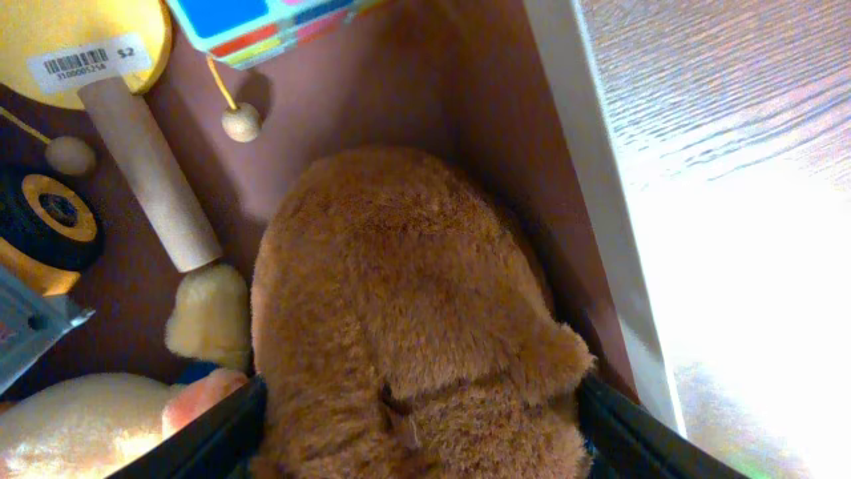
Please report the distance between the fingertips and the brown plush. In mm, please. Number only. 22
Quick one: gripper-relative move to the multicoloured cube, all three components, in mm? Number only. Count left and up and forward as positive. [37, 72, 27]
